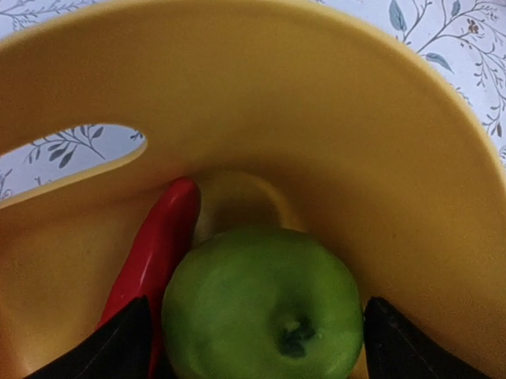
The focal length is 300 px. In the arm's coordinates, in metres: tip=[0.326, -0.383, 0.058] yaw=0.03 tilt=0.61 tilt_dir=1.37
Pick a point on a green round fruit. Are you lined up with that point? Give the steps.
Green round fruit: pixel (263, 304)
Where the gripper would land, going straight down: (258, 315)
Gap right in the image ≈ -0.002 m
Gap up in the image ≈ 0.011 m
Image right, in the arm's axes = (cos(yaw), sin(yaw)) = (cos(0.03), sin(0.03)) = (1.000, 0.030)
Image up, in the arm's axes = (-sin(yaw), cos(yaw)) = (-0.030, 1.000)
Move = gap right · image right + gap up · image up = -0.002 · (1.000, 0.030) + 0.011 · (-0.030, 1.000) = (-0.002, 0.011) m
Goal = tip + move = (0.326, -0.383) + (-0.002, 0.011) = (0.324, -0.372) m
Distance to move = √((-0.002)² + 0.011²) = 0.011 m
Lined up (within 0.02 m)? 0.011 < 0.02, so yes
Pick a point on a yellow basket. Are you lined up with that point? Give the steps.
Yellow basket: pixel (276, 88)
Where the gripper would land, going straight down: (258, 315)
Gap right in the image ≈ -0.003 m
Gap up in the image ≈ 0.061 m
Image right, in the arm's axes = (cos(yaw), sin(yaw)) = (cos(0.03), sin(0.03)) = (1.000, 0.030)
Image up, in the arm's axes = (-sin(yaw), cos(yaw)) = (-0.030, 1.000)
Move = gap right · image right + gap up · image up = -0.003 · (1.000, 0.030) + 0.061 · (-0.030, 1.000) = (-0.005, 0.061) m
Goal = tip + move = (0.326, -0.383) + (-0.005, 0.061) = (0.321, -0.322) m
Distance to move = √((-0.005)² + 0.061²) = 0.061 m
Lined up (within 0.02 m)? 0.061 ≥ 0.02, so no
